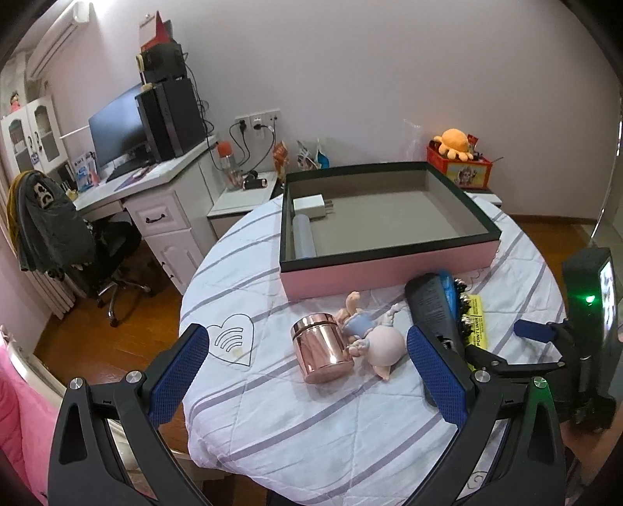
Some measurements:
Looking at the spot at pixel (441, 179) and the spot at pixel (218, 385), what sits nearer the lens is the spot at pixel (218, 385).
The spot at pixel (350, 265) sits 10 inches from the camera.
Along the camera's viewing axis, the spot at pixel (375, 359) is 7 inches out.
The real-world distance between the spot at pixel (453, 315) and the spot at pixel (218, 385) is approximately 10 inches.
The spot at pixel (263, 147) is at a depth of 46 inches.
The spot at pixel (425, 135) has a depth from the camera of 41 inches.
